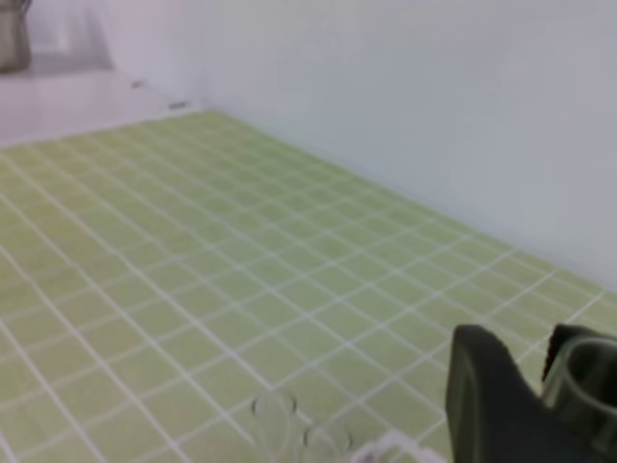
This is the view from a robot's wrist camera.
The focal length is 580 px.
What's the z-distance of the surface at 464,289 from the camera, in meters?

0.543 metres

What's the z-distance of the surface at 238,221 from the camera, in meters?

0.631 metres

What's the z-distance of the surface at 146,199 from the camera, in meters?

0.661 metres

